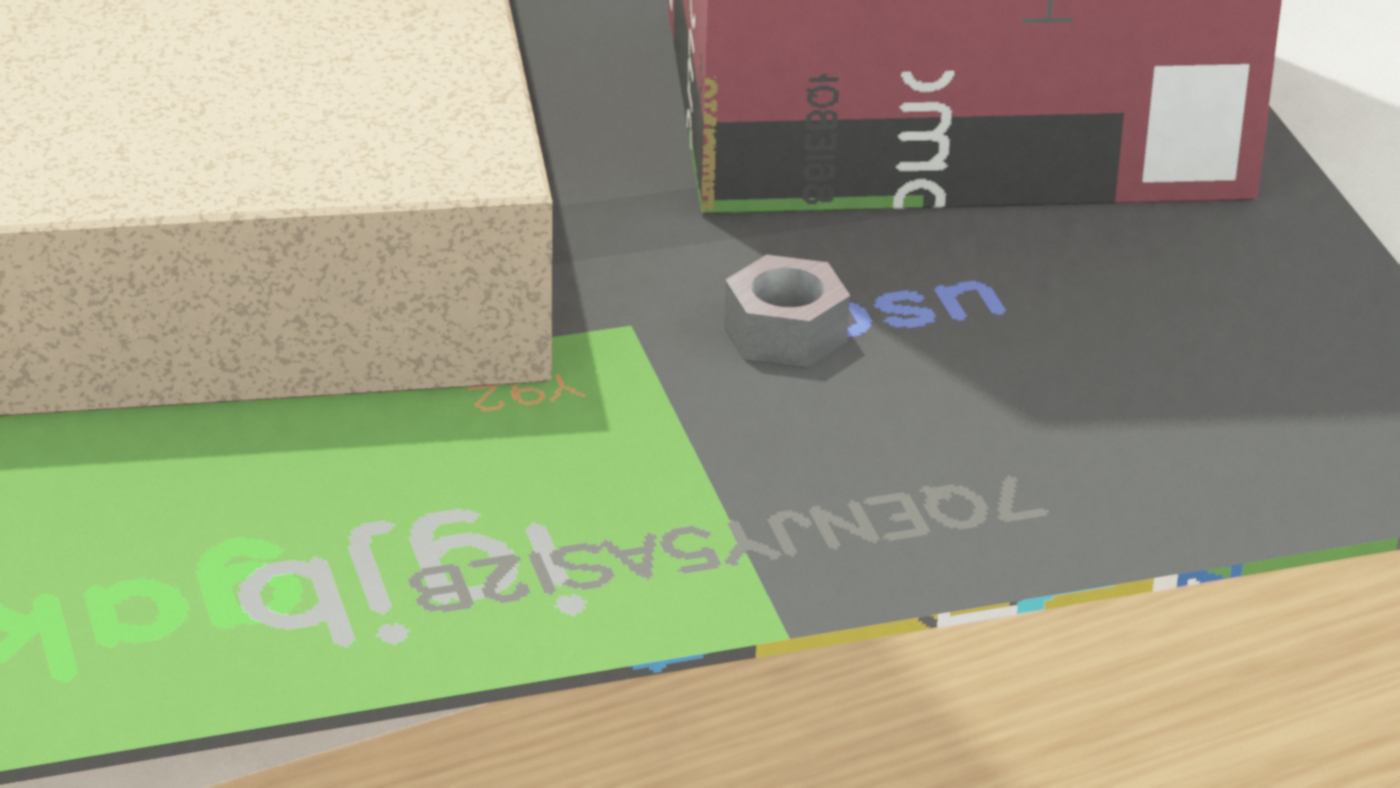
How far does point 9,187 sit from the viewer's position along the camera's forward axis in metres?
0.54

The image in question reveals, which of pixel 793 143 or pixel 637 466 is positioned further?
pixel 793 143

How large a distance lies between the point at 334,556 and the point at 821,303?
85mm

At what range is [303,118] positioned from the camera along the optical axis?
0.56m

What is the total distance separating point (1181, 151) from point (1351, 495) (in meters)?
0.08

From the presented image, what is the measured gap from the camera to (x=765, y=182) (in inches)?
23.38

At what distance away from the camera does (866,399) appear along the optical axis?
55.7 cm

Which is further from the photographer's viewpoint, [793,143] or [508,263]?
[793,143]

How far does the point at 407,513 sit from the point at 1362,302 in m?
0.15

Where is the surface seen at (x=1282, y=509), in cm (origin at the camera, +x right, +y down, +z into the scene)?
(8.1, 1.6, 53.7)

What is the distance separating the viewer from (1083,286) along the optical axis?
583mm

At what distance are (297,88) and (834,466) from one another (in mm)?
97

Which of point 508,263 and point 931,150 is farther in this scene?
point 931,150

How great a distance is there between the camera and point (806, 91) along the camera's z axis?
585 millimetres

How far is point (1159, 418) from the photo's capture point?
555mm

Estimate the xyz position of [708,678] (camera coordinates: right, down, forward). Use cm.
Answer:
(0.4, 14.9, 201.1)

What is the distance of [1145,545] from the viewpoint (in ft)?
1.74
